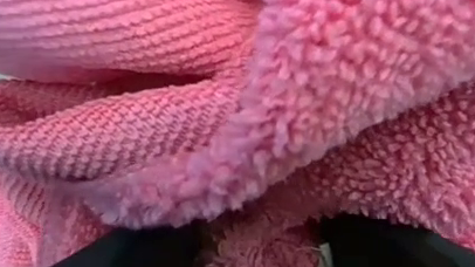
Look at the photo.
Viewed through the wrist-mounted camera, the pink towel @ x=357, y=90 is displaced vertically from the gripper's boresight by 4.1 cm up.
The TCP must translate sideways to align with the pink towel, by 1.0 cm right.
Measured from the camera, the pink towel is 6.1 cm away.
